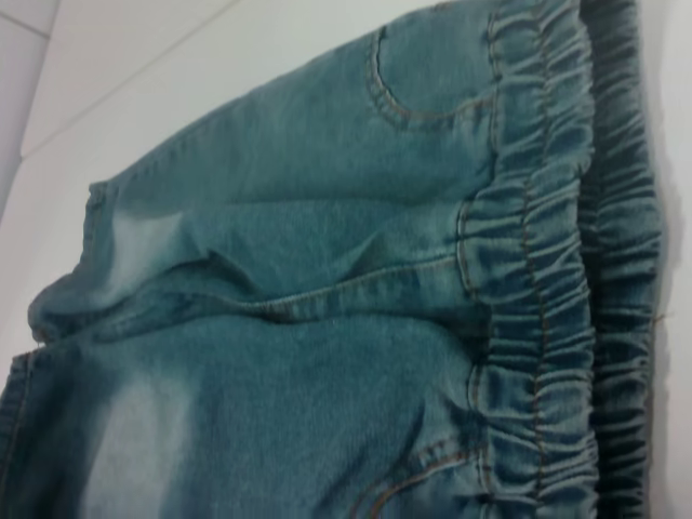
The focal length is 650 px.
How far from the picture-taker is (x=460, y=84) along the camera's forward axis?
0.941ft

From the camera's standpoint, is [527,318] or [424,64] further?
[424,64]

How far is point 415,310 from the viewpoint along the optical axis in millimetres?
271

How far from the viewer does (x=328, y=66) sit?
359mm

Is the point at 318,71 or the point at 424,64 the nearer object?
the point at 424,64

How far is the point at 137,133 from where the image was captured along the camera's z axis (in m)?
0.59

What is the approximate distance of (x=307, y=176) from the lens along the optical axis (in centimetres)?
36.0

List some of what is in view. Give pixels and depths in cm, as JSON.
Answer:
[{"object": "waist", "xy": [551, 271], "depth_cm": 22.6}]

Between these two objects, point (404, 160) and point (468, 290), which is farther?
point (404, 160)

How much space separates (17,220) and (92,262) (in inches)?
12.33

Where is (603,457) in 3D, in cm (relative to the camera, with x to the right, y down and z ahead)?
(8.0, 6.3, 21.0)

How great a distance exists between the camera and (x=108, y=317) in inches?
18.25

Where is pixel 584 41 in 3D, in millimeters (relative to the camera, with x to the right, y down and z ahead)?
(85, -81, 243)

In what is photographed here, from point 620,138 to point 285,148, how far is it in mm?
197

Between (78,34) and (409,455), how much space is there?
2.555 ft

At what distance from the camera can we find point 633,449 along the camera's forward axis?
20.5cm

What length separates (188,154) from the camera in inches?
18.72

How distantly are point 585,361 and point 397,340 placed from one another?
8.1 cm
